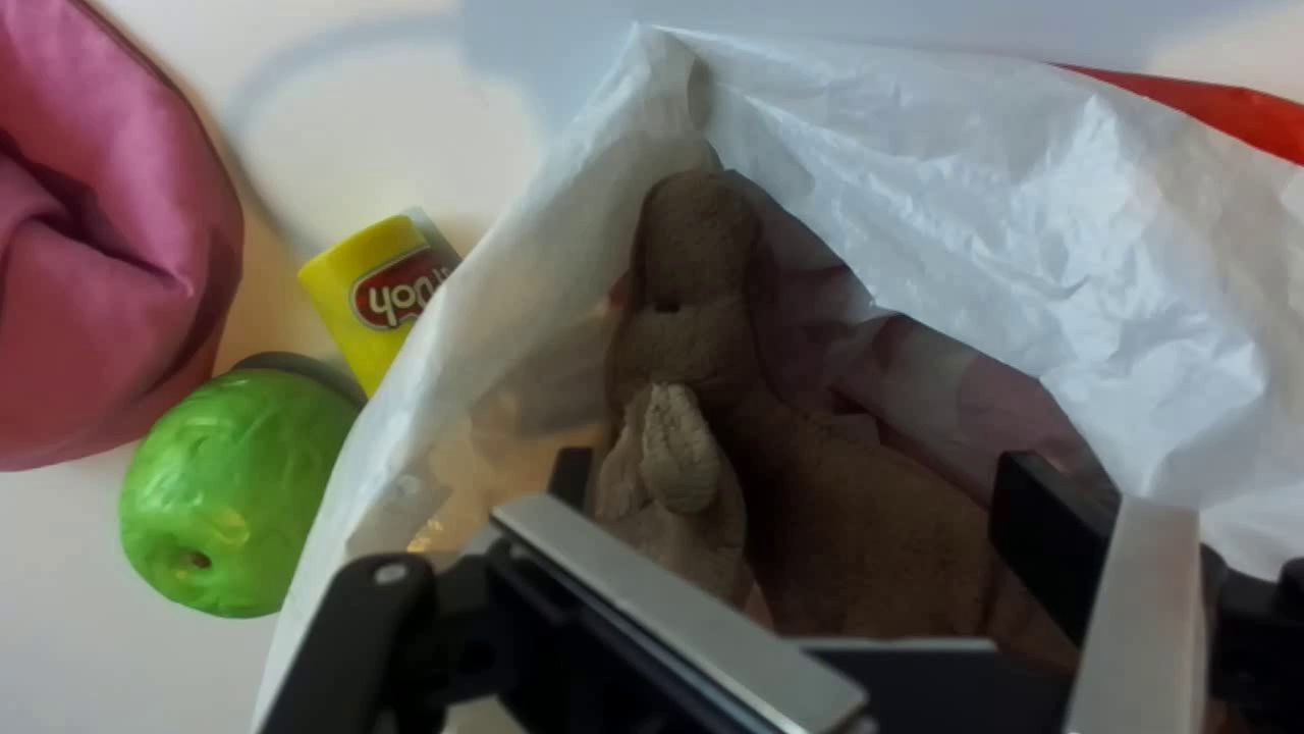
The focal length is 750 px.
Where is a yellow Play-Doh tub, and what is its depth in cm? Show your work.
Position in the image: (372, 296)
Edges: (329, 333), (458, 257)
Size in the image = √((458 - 329)² + (333 - 257)²) = 150 px
True size ≈ 4.5 cm
Depth = focal length × true size / size in the image = 750 × 4.5 / 150 = 22.5 cm
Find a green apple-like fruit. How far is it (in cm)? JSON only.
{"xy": [239, 489], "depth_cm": 22.6}
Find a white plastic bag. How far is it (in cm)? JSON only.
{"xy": [968, 185], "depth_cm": 16.5}
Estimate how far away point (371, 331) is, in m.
0.215
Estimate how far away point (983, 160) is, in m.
0.163
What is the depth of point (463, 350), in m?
0.166
